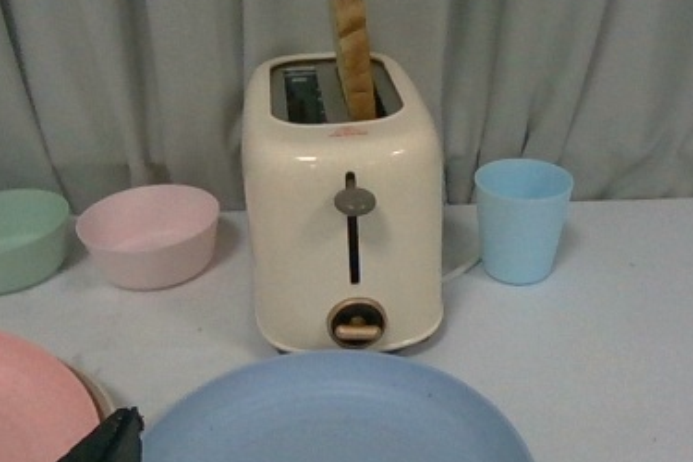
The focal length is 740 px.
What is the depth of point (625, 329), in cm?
54.8
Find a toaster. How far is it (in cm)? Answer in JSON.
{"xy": [340, 191], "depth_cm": 44.3}
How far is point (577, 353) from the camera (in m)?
0.523
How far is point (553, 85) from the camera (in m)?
0.640
